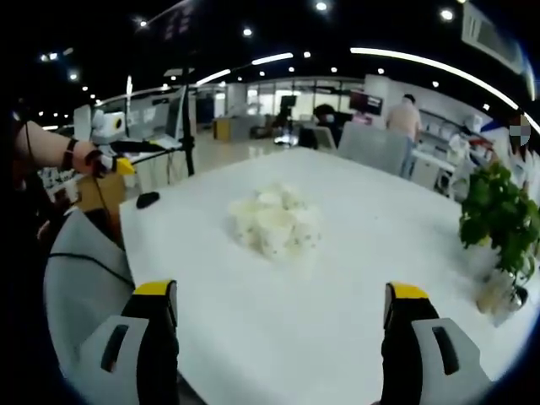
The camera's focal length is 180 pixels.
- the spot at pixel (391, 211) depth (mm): 540
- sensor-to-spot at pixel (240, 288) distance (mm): 283
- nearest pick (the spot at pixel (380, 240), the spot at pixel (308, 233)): spot at pixel (308, 233)
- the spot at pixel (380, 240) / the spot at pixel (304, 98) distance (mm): 6004
